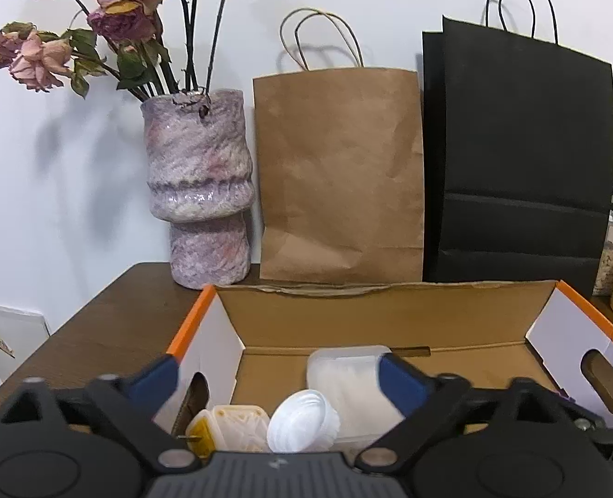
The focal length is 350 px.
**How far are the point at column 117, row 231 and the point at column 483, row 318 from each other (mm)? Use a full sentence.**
The distance separating the point at column 117, row 231 and the point at column 483, row 318 is roughly 560 millimeters.

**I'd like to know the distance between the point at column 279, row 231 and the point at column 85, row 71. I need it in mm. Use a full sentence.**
The estimated distance from the point at column 85, row 71 to the point at column 279, row 231 is 321 millimeters.

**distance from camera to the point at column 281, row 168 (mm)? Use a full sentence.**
In this image, the depth of the point at column 281, row 168 is roughly 426 millimeters.

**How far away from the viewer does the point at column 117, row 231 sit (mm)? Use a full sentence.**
Along the camera's viewing axis, the point at column 117, row 231 is 537 millimeters out.

